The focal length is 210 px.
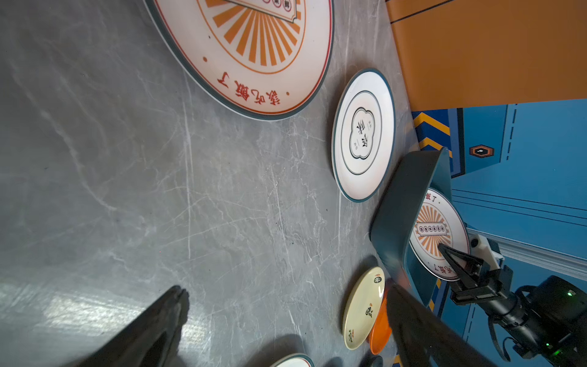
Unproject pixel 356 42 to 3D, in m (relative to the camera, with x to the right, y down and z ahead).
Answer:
(0.098, -0.178, 0.284)

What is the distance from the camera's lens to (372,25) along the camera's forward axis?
30.3 centimetres

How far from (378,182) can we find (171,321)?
346 mm

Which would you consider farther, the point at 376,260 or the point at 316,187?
the point at 376,260

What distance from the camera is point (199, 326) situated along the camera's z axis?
191mm

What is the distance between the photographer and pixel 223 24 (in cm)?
16.1

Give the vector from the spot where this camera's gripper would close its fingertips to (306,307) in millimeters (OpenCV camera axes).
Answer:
(30, 122, 204)

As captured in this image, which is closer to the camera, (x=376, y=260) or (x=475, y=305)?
(x=376, y=260)

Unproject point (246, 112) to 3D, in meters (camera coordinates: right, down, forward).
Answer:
(-0.032, -0.052, 0.169)

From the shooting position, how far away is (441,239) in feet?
1.43

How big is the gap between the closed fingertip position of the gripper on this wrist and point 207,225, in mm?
112

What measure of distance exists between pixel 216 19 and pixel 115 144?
0.367 ft

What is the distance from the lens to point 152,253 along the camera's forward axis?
0.511ft

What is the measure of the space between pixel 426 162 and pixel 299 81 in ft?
1.02

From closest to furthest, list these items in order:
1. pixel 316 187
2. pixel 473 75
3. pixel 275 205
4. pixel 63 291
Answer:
pixel 63 291 → pixel 275 205 → pixel 316 187 → pixel 473 75

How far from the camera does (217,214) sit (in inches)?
7.31

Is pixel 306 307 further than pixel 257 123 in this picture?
Yes

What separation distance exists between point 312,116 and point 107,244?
219 millimetres

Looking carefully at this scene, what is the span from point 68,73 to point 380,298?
555 mm

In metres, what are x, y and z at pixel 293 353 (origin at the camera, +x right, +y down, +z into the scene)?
(0.011, 0.232, 0.295)

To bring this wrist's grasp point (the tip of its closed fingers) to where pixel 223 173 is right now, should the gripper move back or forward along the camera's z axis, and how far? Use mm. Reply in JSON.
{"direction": "forward", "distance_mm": 89}

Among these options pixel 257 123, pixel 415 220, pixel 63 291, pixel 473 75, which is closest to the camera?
pixel 63 291

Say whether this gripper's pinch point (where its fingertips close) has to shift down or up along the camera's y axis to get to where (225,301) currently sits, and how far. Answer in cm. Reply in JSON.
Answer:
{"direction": "down", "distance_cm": 6.2}

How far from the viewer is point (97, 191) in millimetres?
130

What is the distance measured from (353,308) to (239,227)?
1.052 feet

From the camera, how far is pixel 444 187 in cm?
49.2

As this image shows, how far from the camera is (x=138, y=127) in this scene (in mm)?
139
